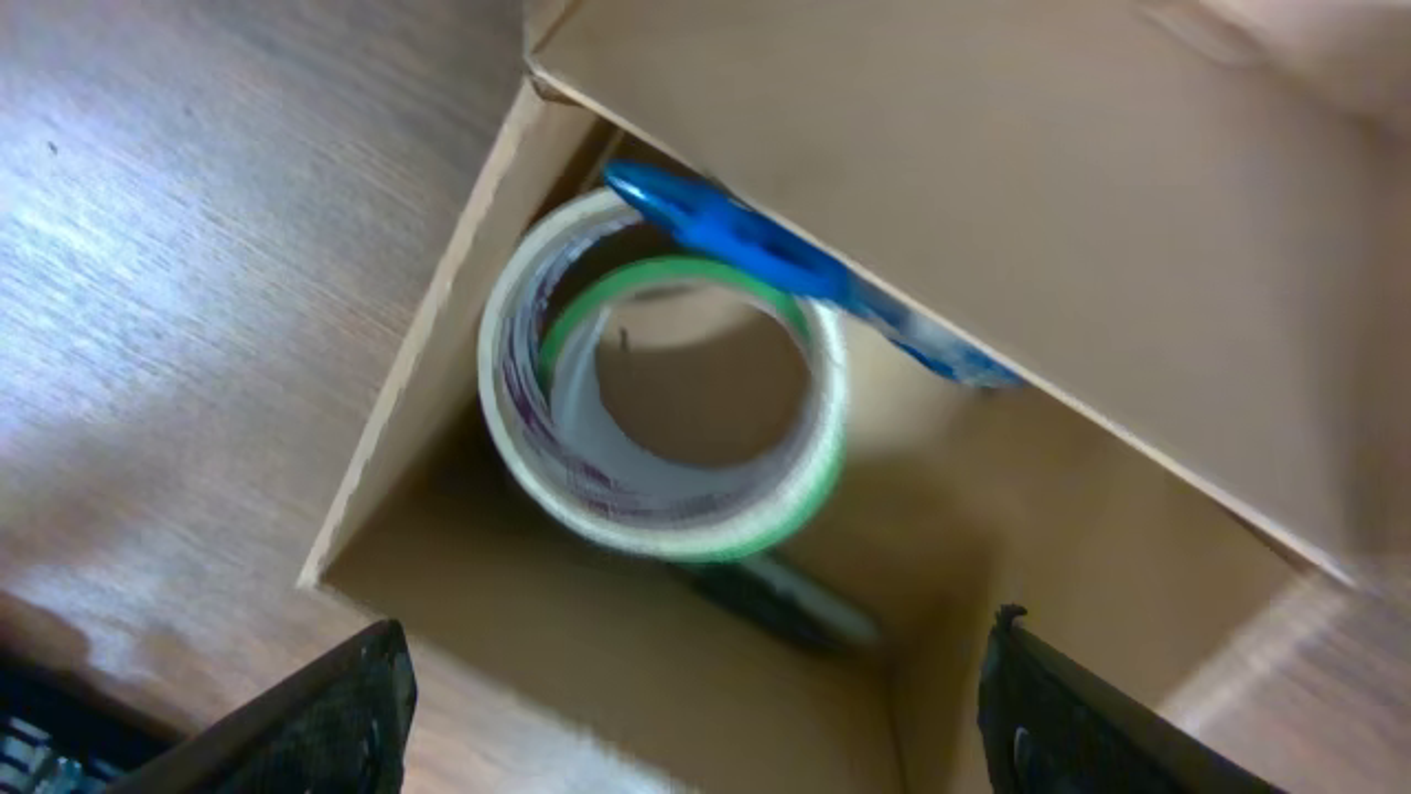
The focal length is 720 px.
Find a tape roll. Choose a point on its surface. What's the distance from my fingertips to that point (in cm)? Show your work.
Where the fingertips would meet: at (697, 657), depth ≈ 9.5 cm
Tape roll: at (649, 506), depth ≈ 19.4 cm
Ahead = object depth - fingertip depth = 19.4 - 9.5 = 9.9 cm
Right of the fingertips ≈ -1.3 cm
Down from the fingertips ≈ -0.5 cm
Straight-line distance = √(ahead² + right² + down²) = √(9.9² + (-1.3)² + (-0.5)²) = 10.0 cm
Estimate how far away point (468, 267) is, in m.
0.15
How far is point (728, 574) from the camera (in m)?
0.27
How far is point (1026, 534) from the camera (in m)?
0.24
